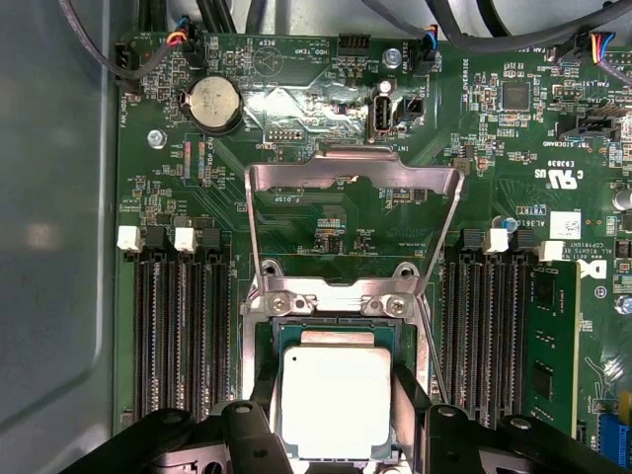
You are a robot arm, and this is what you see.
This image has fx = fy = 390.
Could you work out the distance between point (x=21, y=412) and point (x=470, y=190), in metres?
0.172 metres

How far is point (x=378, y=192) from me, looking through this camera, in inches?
I'd estimate 6.3 inches.

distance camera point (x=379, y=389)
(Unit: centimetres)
Somewhere near 15.5 centimetres.

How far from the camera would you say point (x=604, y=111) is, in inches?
6.3 inches from the camera.

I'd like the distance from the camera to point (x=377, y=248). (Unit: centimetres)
That's 16.0 centimetres.

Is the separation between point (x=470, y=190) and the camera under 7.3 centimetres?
No

